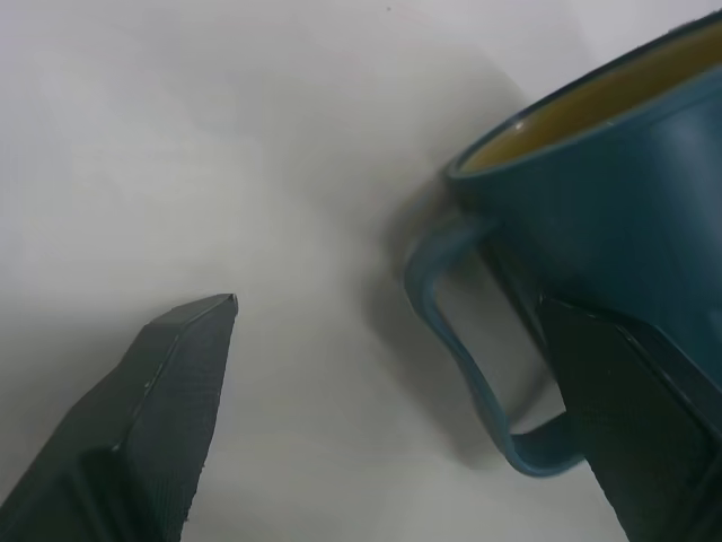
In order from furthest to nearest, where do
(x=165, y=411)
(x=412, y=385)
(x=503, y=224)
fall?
(x=412, y=385) → (x=503, y=224) → (x=165, y=411)

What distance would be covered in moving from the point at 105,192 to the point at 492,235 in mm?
85

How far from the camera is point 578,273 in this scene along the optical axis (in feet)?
0.289

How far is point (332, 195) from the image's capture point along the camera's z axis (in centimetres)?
11.8

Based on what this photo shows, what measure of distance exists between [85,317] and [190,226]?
0.095 ft

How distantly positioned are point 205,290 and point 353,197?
0.150 ft

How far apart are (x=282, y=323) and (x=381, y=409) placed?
3.9 centimetres

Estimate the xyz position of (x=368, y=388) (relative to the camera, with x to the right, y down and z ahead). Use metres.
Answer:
(0.002, 0.032, 0.123)

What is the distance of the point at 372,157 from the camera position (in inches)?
4.87

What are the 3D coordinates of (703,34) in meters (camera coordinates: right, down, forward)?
(0.082, -0.057, 0.105)

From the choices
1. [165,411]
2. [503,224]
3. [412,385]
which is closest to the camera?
[165,411]

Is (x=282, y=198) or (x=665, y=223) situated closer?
(x=665, y=223)

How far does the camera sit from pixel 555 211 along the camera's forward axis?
8.5cm

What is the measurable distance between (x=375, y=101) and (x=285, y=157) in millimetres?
32

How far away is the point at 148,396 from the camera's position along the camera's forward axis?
61mm

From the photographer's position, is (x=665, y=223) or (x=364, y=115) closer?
(x=665, y=223)

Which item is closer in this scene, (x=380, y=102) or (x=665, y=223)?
(x=665, y=223)

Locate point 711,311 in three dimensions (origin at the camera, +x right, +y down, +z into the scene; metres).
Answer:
(0.063, 0.007, 0.079)

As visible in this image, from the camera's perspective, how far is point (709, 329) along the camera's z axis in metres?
0.078

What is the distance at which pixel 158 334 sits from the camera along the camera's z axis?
0.072 metres

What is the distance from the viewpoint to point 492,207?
0.316 ft

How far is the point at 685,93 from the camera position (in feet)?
0.242
